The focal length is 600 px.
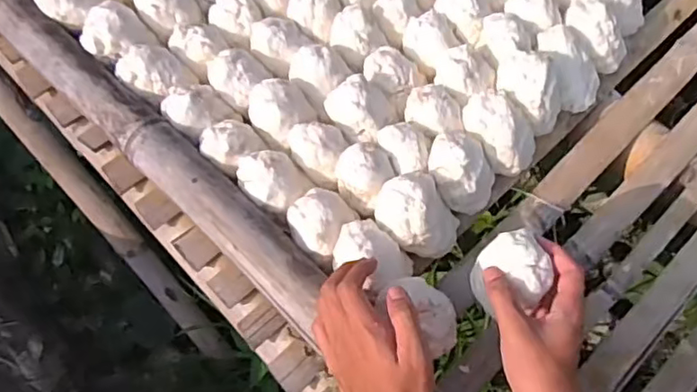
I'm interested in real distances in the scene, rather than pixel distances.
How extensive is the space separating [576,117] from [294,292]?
0.43m

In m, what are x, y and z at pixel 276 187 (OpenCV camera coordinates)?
(-0.076, -0.009, 0.627)

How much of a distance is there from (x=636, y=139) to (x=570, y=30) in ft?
0.54

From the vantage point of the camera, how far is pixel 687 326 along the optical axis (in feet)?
2.14

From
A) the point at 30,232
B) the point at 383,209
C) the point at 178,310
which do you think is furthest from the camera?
the point at 30,232

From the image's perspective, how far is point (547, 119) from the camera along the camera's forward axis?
0.70 m

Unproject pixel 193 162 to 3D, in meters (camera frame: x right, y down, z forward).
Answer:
(-0.166, -0.036, 0.644)

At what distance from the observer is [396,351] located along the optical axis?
48.8 cm

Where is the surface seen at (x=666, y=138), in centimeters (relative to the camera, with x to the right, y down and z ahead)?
(40.5, -7.4, 76.3)

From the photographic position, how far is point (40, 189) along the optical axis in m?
1.33

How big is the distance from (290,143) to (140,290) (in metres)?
0.75

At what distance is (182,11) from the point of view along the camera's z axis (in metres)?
0.73

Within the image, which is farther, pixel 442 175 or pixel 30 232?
pixel 30 232

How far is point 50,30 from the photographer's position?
2.331 ft

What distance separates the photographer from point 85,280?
4.542 ft

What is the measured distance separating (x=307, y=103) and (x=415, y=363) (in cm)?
33.7

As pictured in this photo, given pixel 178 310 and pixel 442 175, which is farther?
pixel 178 310

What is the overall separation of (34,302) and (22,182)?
0.891 ft

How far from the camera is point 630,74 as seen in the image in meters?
0.80

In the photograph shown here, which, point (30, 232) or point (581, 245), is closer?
point (581, 245)

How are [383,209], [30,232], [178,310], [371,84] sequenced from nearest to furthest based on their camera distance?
[383,209], [371,84], [178,310], [30,232]

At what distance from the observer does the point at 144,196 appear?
69.5 centimetres

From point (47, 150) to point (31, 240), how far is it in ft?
1.56
